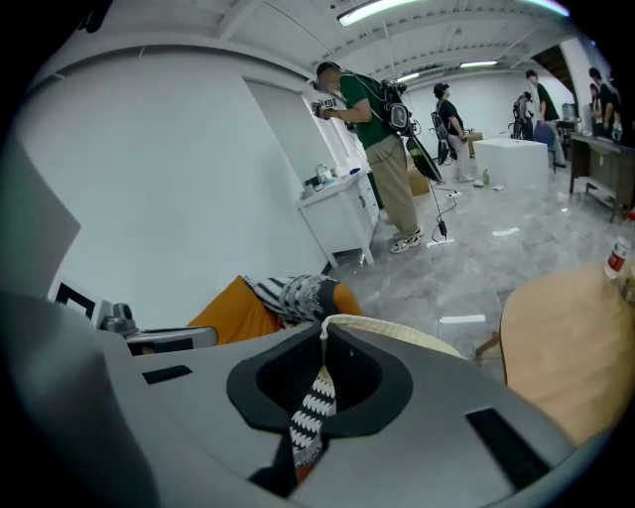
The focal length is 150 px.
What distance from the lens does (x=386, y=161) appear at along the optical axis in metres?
1.012

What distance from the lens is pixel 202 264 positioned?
2.277 feet

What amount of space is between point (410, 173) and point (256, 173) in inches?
88.96

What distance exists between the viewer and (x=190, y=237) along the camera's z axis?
0.649 metres

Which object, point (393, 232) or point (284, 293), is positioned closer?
point (284, 293)

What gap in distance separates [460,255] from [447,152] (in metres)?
1.842

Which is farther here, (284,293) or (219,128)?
(219,128)

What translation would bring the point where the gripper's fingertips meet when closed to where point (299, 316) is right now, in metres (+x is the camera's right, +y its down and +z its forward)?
(-0.102, 0.230, 0.540)

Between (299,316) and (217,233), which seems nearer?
(299,316)

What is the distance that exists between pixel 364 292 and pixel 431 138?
5158 mm

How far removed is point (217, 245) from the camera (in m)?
0.773

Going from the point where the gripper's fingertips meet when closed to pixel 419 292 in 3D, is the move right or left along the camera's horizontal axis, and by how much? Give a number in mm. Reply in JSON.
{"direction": "right", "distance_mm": 666}

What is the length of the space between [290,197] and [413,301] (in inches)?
50.43

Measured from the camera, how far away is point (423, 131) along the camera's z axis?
319.5 centimetres

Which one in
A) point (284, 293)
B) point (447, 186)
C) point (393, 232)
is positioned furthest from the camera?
point (447, 186)

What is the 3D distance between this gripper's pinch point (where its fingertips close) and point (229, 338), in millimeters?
684

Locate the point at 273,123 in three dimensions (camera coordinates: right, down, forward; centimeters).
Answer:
(-58.5, -153.2, 138.1)

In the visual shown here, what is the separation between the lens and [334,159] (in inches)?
96.82

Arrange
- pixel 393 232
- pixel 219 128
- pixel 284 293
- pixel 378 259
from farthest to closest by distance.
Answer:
pixel 393 232
pixel 378 259
pixel 219 128
pixel 284 293

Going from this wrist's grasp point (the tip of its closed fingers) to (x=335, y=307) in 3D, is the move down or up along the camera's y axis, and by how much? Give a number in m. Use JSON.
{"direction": "down", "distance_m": 0.138}

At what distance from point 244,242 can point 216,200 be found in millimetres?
318

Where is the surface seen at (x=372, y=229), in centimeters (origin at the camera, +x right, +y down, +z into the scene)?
(53.5, -26.2, 156.4)

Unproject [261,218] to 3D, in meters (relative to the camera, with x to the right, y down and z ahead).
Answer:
(-0.453, -0.258, 1.037)

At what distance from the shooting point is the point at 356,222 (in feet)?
4.028

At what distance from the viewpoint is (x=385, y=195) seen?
121.0 centimetres

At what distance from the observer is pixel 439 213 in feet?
4.946

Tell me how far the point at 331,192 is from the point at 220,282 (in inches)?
38.98
